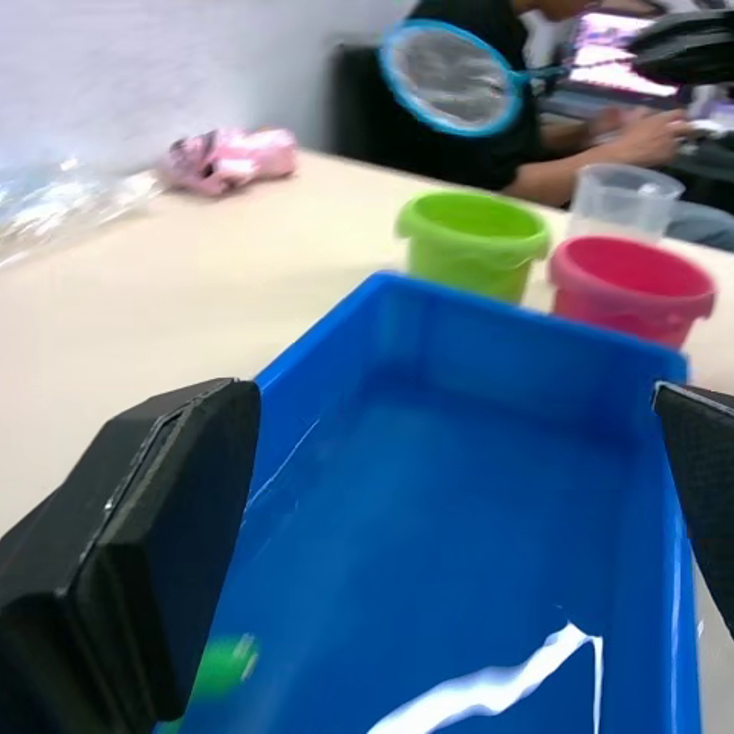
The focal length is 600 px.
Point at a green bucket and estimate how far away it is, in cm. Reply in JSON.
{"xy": [477, 243], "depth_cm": 41.5}
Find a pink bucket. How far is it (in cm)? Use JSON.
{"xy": [636, 298], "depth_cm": 37.2}
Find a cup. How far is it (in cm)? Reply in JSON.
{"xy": [627, 202], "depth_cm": 54.1}
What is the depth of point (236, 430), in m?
0.087
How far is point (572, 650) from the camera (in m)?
0.246
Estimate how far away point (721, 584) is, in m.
0.081
